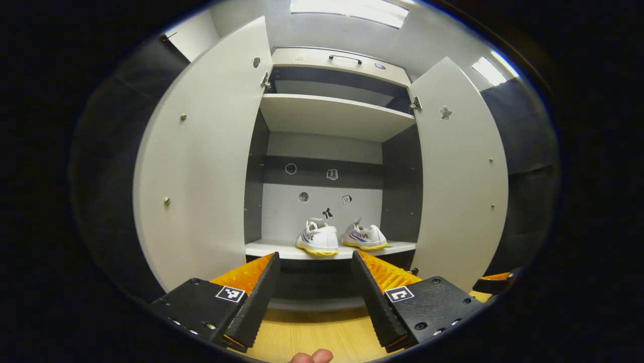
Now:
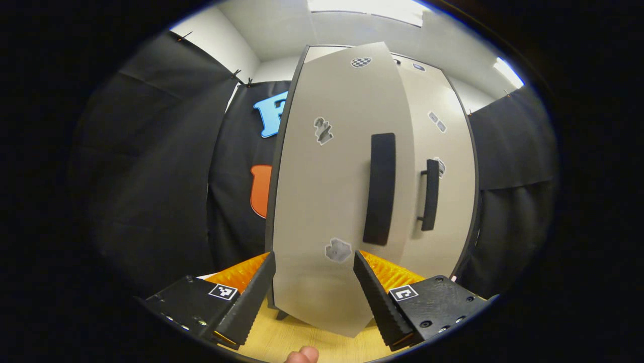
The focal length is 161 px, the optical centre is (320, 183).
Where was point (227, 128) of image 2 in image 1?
hidden
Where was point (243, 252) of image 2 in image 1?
hidden
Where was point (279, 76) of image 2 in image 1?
hidden
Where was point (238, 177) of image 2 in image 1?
hidden
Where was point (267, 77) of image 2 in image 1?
hidden
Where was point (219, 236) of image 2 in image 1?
hidden
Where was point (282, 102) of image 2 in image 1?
hidden
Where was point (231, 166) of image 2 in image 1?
hidden
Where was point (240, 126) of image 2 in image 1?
hidden
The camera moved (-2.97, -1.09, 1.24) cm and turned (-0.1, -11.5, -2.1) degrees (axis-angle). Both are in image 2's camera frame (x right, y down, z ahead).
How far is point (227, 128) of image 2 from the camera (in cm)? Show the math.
Same point in image 1: hidden, so can't triangulate
Depth by eye ≈ 78.6 cm
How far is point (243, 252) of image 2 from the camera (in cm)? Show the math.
Same point in image 1: hidden, so can't triangulate
Depth by eye ≈ 74.3 cm
